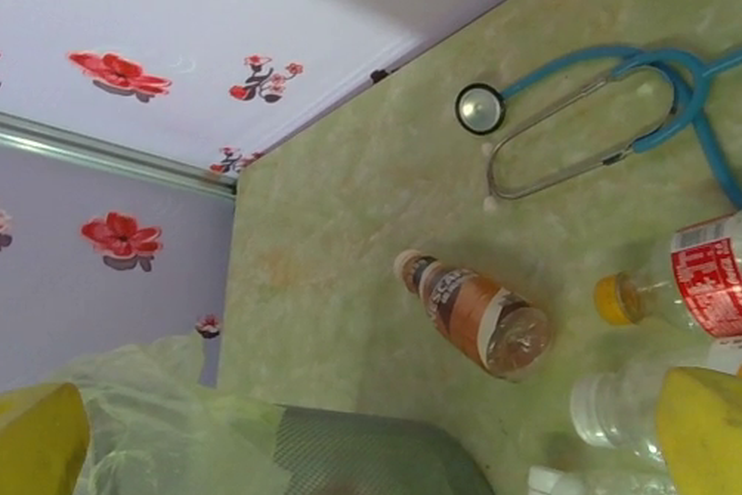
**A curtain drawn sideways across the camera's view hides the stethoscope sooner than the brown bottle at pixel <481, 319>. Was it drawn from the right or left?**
right

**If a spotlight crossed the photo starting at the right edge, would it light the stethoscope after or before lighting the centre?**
before

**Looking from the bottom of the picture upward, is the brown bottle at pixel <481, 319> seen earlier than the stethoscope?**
yes

